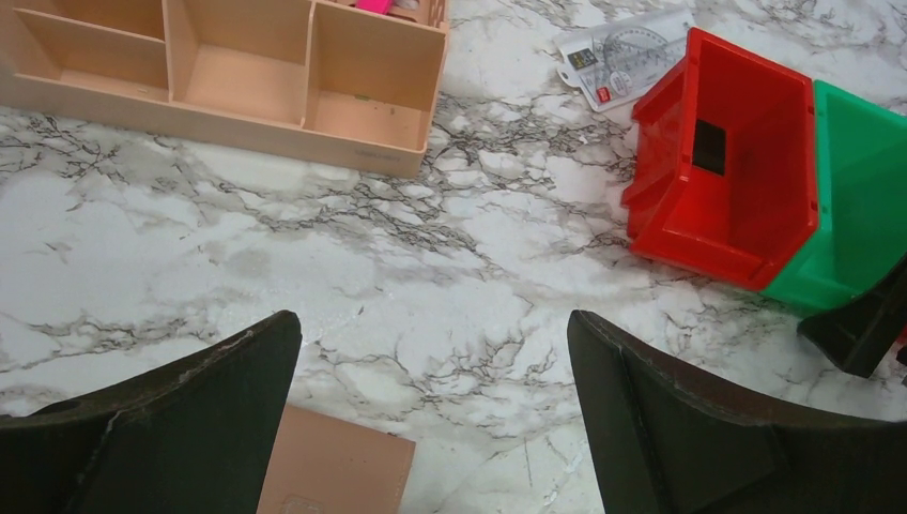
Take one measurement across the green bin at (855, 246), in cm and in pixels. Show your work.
Actual size ≈ 18.2 cm
Edges: (825, 309), (875, 105)
Size in the image = √((875 − 825)² + (309 − 105)²) = 210 px
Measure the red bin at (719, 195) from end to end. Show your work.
Actual size ≈ 18.5 cm
Edges: (692, 270), (759, 57)
Size in the image = √((759 − 692)² + (270 − 57)²) = 223 px
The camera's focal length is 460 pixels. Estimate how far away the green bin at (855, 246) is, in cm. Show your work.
Depth = focal length × actual size / size in the image = 460 × 18.2 / 210 = 39.9 cm
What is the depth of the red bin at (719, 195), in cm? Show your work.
Depth = focal length × actual size / size in the image = 460 × 18.5 / 223 = 38.2 cm
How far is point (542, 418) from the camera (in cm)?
33.2
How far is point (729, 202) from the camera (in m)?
0.423
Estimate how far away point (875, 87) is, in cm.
52.8
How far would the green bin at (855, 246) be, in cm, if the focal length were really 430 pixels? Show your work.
Depth = focal length × actual size / size in the image = 430 × 18.2 / 210 = 37.3 cm
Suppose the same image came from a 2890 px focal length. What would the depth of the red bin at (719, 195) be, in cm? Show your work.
Depth = focal length × actual size / size in the image = 2890 × 18.5 / 223 = 239.8 cm
